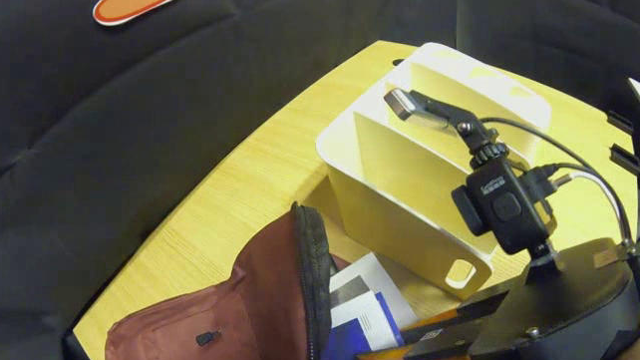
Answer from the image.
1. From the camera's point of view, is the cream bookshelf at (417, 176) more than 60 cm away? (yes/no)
no
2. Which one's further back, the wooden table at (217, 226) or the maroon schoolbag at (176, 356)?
That's the wooden table.
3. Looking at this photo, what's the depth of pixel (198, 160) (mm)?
Around 557 mm.
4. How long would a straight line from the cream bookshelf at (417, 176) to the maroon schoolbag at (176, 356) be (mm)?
Around 383 mm.
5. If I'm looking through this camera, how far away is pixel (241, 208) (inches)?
Around 21.6 in.
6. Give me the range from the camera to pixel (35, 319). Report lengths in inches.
12.4 in from the camera.
